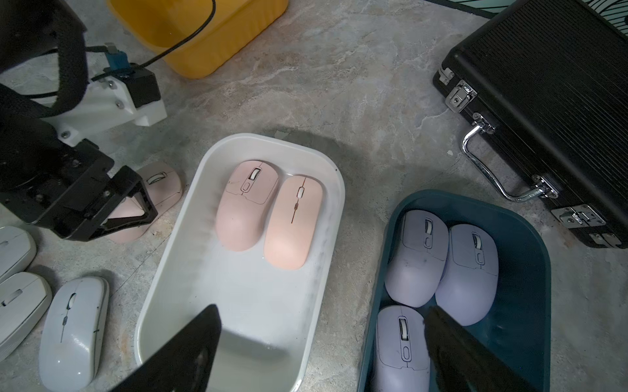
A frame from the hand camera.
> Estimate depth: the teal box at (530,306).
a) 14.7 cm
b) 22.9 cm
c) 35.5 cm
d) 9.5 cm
b
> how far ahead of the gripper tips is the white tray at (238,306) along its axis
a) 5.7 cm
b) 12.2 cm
b
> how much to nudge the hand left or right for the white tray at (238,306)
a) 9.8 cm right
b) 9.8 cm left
b
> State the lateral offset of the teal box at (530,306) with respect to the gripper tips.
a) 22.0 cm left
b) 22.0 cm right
b
